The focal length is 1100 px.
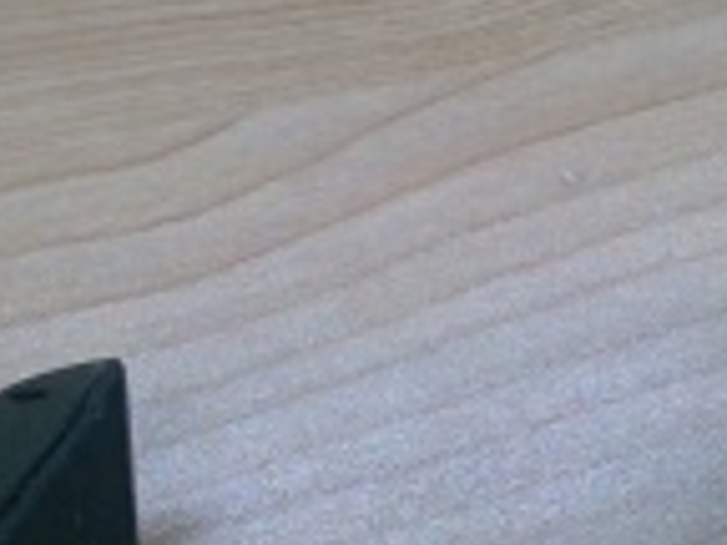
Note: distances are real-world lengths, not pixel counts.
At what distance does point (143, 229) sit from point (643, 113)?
0.207ft

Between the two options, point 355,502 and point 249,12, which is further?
point 249,12

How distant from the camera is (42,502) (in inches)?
2.90

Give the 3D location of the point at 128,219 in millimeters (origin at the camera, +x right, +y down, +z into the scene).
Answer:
(-27, -6, 129)

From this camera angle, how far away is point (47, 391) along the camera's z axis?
0.087 meters

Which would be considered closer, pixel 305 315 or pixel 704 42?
pixel 305 315

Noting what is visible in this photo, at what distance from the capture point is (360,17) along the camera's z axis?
148 mm

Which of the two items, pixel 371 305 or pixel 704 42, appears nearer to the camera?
pixel 371 305

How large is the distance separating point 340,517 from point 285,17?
0.070 meters

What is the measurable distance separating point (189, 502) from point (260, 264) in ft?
0.096

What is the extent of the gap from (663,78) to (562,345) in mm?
43

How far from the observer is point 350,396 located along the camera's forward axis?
0.117 metres

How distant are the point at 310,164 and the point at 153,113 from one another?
0.021 metres

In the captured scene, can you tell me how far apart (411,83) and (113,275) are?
1.77 inches

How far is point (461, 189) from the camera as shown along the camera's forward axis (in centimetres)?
13.2

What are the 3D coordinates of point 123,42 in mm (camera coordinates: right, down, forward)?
(-31, -29, 145)

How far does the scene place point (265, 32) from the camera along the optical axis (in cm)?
14.6

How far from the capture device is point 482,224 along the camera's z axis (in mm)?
129

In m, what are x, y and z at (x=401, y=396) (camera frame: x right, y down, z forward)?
(0.004, 0.013, 0.117)

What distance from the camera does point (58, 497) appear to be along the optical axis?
0.076 metres

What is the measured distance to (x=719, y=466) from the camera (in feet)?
0.367
